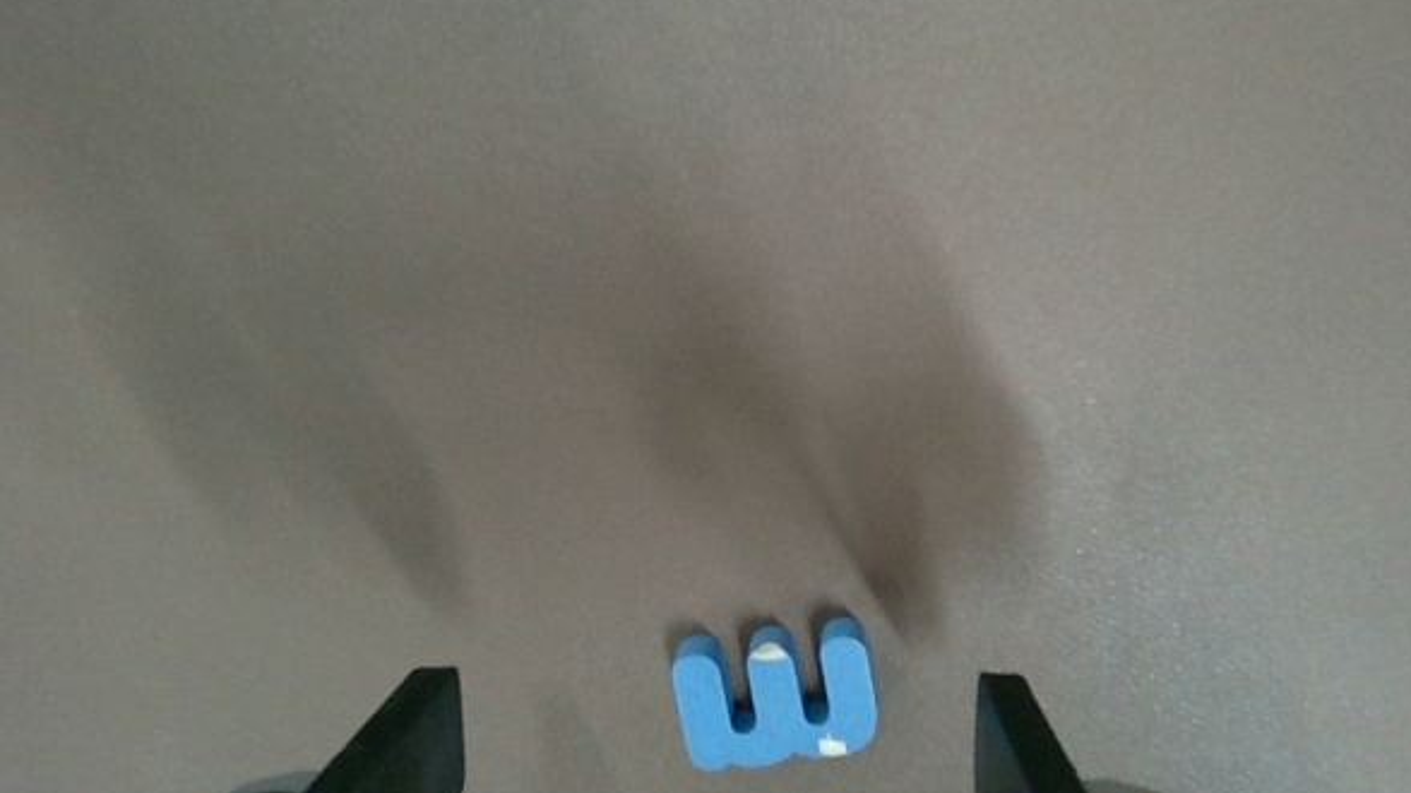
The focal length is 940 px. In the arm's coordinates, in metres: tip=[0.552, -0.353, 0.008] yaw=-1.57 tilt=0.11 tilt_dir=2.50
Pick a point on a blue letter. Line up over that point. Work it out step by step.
Blue letter: at (775, 698)
Spot straight below the gripper: (724, 703)
Offset right in the picture ≈ 0.010 m
Offset up in the picture ≈ 0.001 m
Picture right, in the arm's axes = (cos(yaw), sin(yaw)) = (cos(-1.57), sin(-1.57)) = (0.001, -1.000)
Picture up, in the arm's axes = (-sin(yaw), cos(yaw)) = (1.000, 0.001)
Move = offset right × picture right + offset up × picture up = 0.010 × (0.001, -1.000) + 0.001 × (1.000, 0.001) = (0.001, -0.010) m
New position = tip + move = (0.552, -0.353) + (0.001, -0.010) = (0.553, -0.363) m
Length of the move = √(0.001² + (-0.010)²) = 0.010 m
Lined up before the move (within 0.02 m)? 0.010 < 0.02, so yes
